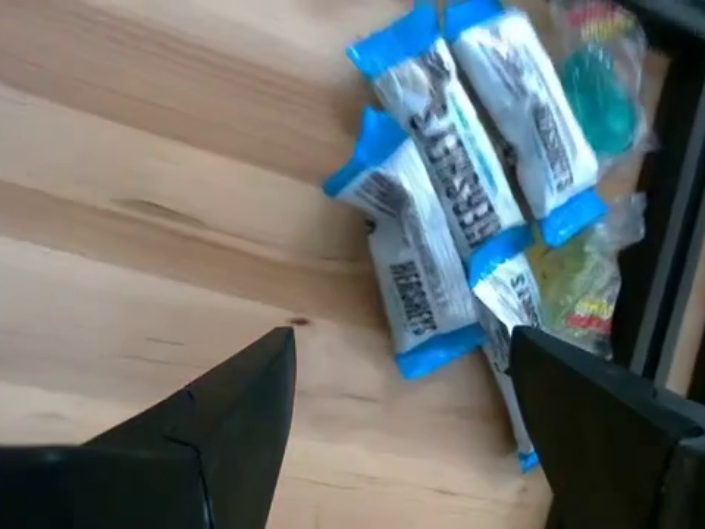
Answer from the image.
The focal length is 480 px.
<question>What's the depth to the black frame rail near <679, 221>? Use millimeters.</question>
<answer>177</answer>
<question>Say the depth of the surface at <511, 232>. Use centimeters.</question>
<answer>16.9</answer>
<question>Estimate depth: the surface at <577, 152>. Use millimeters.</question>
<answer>168</answer>
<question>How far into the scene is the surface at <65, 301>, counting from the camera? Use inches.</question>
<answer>5.9</answer>
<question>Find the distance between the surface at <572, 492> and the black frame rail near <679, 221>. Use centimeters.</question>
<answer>14.2</answer>
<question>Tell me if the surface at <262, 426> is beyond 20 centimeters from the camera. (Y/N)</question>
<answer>N.</answer>
